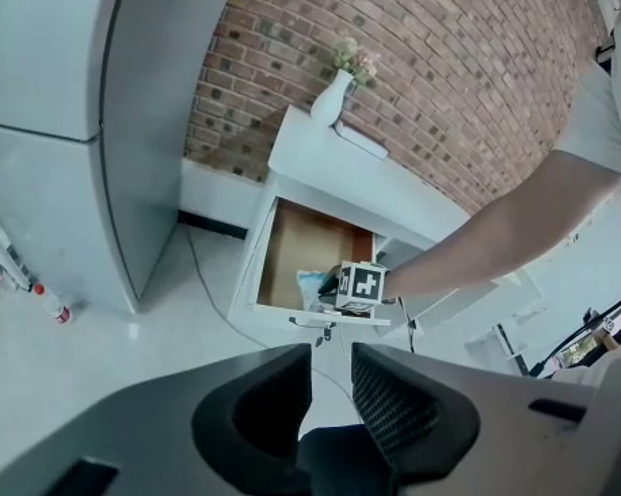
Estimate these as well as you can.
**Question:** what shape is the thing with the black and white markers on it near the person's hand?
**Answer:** like a cube

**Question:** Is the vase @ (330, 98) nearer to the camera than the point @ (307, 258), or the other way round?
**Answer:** the point @ (307, 258)

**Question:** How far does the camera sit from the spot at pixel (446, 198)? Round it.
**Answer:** 1.10 meters

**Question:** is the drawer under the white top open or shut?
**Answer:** open

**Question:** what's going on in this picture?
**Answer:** a person's arm reaches toward a white cabinet by a brick wall, with a black gripper in the foreground and flowers in a vase on top.

